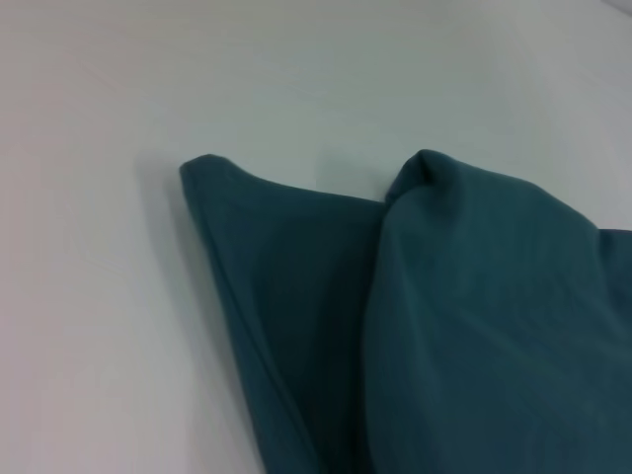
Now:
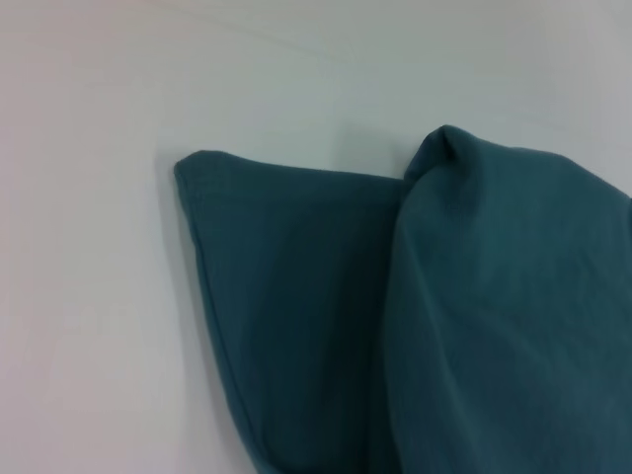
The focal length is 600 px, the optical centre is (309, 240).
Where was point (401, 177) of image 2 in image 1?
[382, 200]
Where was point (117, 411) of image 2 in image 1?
[111, 395]
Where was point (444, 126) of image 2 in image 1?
[422, 151]
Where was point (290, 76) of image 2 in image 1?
[276, 110]
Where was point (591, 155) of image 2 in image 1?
[558, 193]
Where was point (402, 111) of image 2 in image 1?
[380, 145]
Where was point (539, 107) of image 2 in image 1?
[507, 149]
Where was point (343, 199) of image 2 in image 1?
[328, 217]
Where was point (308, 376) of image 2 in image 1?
[298, 374]
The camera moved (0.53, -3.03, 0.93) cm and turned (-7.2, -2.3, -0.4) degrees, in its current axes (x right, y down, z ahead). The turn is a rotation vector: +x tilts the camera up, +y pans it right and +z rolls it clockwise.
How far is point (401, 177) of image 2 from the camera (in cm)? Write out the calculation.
Same point in image 1: (382, 200)
Lens distortion: small
Without the rotation = (382, 200) rotated by (7.2, 2.3, 0.4) degrees = (409, 123)
Parallax in y = 123 - 177 = -54 px
Pixels from centre = 123 - 240 = -117 px
Depth = (focal length * move down - pixels from centre * move ahead) / parallax = (600 * (-3.03) - (-117) * 0.93) / (-54) = (-1818 - (-108.81)) / (-54) = -1709.19 / (-54) = 31.7 cm
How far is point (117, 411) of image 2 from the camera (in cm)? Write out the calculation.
Same point in image 1: (111, 395)
Lens distortion: small
Without the rotation = (111, 395) rotated by (7.2, 2.3, 0.4) degrees = (141, 314)
Parallax in y = 314 - 411 = -97 px
Pixels from centre = 314 - 240 = 74 px
Depth = (focal length * move down - pixels from centre * move ahead) / parallax = (600 * (-3.03) - 74 * 0.93) / (-97) = (-1818 - 68.82) / (-97) = -1886.82 / (-97) = 19.5 cm
